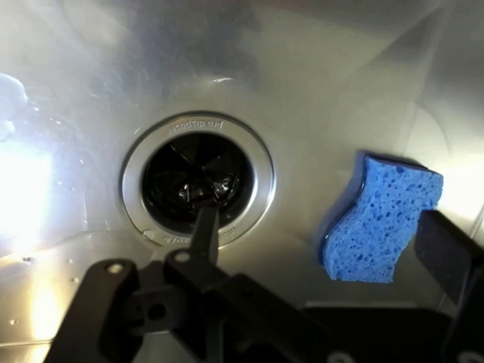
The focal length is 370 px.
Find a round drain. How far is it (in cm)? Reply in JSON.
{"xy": [198, 165], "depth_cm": 31.1}
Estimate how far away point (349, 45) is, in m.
0.265
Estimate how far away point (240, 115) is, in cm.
26.8
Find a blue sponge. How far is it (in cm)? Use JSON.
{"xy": [371, 233], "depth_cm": 31.7}
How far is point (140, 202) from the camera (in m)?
0.278
